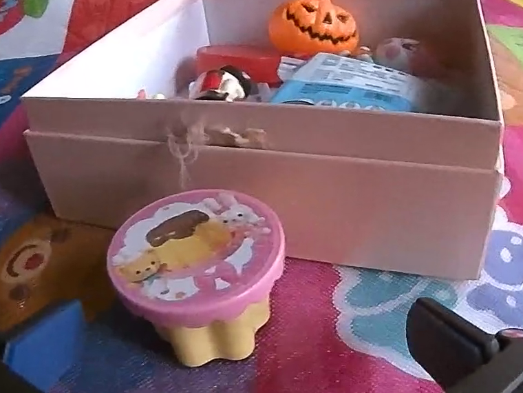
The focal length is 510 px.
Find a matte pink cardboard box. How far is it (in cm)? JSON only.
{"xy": [265, 175], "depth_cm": 18.4}
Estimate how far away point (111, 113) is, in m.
0.194
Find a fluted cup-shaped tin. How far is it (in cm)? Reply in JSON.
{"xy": [199, 272], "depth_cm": 14.5}
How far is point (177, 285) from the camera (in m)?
0.142
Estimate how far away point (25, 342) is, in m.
0.098
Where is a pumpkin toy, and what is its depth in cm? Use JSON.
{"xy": [313, 20], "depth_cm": 30.4}
